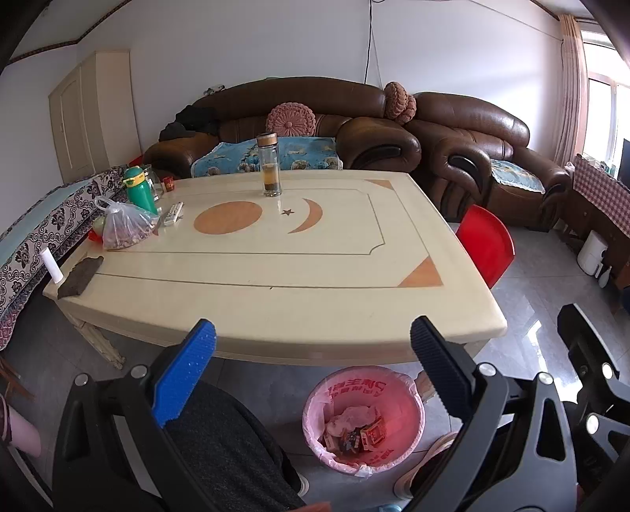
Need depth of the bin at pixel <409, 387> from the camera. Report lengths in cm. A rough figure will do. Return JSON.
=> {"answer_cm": 46}
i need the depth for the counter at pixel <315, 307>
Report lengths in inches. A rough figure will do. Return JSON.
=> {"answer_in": 16}
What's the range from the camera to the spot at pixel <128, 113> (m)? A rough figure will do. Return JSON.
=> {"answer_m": 1.78}
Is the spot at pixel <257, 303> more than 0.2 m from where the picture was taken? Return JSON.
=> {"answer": true}
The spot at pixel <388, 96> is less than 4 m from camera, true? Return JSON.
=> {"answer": true}
